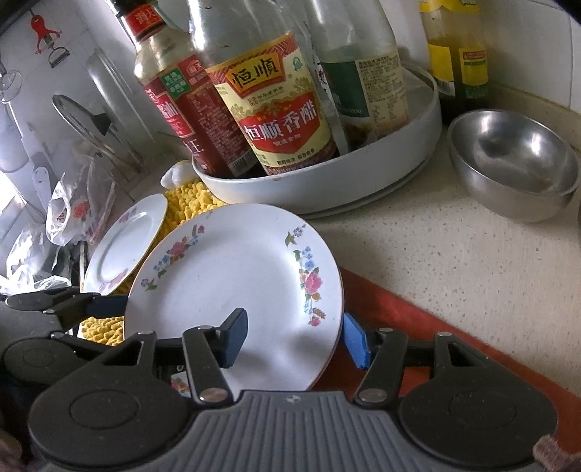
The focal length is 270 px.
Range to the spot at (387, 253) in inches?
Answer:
The depth is 7.5 in.
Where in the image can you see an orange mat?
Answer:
(418, 320)
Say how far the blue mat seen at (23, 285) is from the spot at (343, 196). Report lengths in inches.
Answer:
This image doesn't seem to have a blue mat in it.
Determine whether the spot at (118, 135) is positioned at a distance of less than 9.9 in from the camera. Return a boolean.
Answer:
False
